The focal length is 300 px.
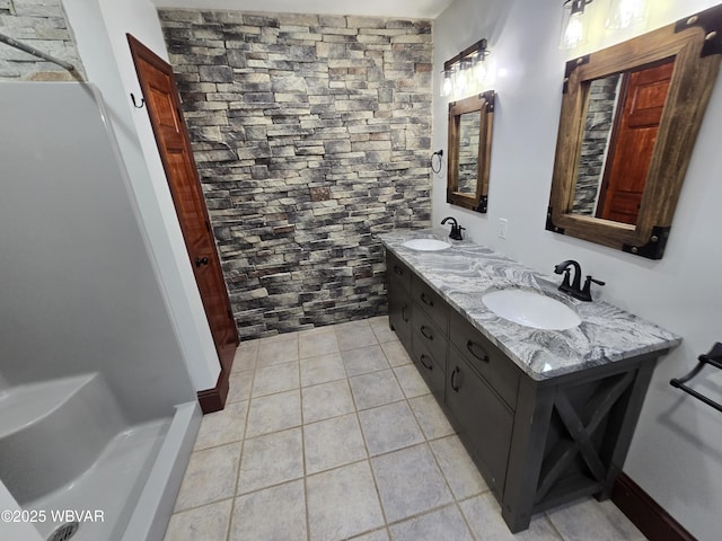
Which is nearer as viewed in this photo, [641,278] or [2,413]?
[641,278]

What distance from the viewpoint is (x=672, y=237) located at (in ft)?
3.33

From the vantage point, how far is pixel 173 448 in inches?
61.6

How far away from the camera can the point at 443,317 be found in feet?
5.15

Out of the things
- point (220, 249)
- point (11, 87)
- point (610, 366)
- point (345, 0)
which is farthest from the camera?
point (220, 249)

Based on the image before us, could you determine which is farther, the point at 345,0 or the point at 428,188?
the point at 428,188

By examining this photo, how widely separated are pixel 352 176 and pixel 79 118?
1679mm

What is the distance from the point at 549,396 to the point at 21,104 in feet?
7.77

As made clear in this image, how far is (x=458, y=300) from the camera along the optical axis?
54.2 inches

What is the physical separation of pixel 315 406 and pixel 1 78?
221 centimetres

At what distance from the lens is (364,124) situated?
7.89 ft

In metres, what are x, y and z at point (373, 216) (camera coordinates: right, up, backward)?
(0.12, 0.48, -2.67)

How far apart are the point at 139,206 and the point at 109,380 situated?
1.01 metres

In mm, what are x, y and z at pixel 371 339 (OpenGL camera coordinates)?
(95, -618, -2645)

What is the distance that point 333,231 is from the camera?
2.61 m

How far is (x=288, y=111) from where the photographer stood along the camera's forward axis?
7.32 ft

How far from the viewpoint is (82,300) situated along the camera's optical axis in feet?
5.06

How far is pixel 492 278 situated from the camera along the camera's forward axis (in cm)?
161

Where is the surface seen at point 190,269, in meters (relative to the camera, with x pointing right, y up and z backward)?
(-1.06, 0.00, -1.84)

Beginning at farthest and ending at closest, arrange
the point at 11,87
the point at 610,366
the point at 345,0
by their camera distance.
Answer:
the point at 345,0
the point at 11,87
the point at 610,366

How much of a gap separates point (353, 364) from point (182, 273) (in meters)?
1.36

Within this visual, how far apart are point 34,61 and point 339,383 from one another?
229cm

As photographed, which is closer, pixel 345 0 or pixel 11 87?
pixel 11 87
